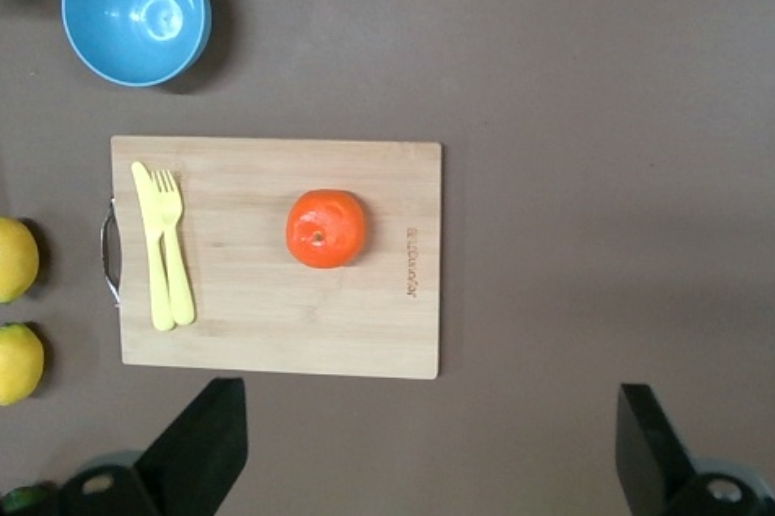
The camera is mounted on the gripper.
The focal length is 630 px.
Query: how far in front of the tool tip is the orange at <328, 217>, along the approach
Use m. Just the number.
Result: 0.407
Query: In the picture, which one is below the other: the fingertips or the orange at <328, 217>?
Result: the fingertips
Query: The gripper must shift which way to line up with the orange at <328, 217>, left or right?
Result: left
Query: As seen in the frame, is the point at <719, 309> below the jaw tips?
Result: no
